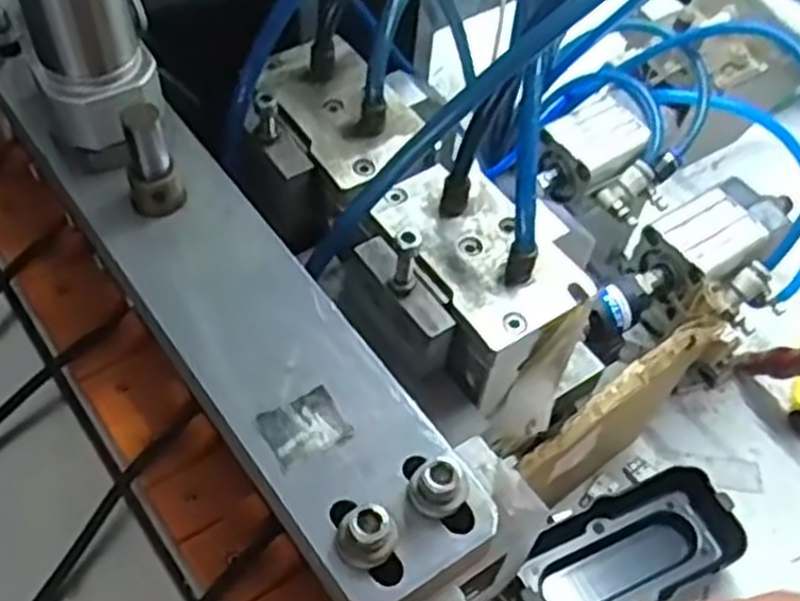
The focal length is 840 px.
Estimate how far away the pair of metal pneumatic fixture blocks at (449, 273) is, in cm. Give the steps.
Opposite edges: (269, 59), (527, 356)
Actual size ≈ 13.5 cm
Apparent size = √((527 - 269)² + (356 - 59)²) = 393 px
Distance from the camera = focal length × actual size / apparent size = 840 × 13.5 / 393 = 28.9 cm
